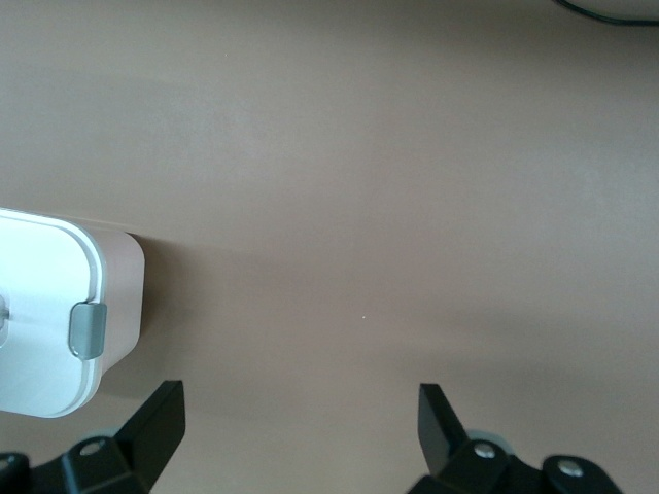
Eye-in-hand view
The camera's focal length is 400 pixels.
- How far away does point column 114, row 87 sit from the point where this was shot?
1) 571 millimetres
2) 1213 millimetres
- 1
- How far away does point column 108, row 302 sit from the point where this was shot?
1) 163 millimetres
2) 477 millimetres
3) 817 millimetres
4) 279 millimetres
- 2
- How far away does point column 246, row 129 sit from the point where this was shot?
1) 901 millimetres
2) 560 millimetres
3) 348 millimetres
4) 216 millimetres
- 2
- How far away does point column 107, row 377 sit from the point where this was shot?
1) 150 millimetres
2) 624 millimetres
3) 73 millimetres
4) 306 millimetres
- 2
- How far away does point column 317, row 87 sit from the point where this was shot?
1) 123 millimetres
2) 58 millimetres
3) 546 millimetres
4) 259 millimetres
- 3
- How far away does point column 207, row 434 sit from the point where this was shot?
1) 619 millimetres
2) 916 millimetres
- 1
